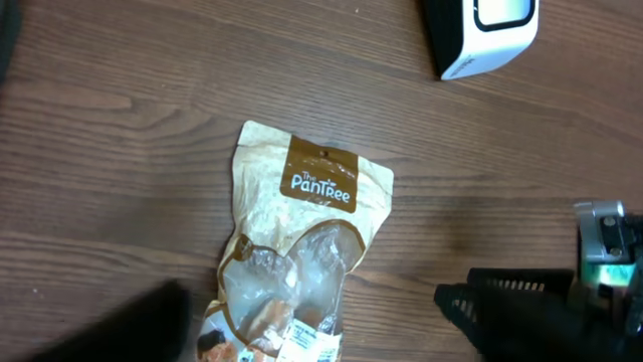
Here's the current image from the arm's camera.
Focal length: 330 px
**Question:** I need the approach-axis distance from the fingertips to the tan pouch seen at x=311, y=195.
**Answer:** It's 6.8 inches.

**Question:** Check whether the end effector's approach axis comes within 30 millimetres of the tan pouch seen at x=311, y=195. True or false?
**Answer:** False.

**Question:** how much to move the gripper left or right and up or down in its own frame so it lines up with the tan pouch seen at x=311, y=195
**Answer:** It's 0.3 inches to the left and 2.4 inches down.

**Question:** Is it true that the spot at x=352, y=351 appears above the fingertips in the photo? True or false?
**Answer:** False.

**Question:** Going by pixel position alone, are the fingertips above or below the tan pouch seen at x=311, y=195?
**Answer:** In the image, the fingertips are below the tan pouch seen at x=311, y=195.

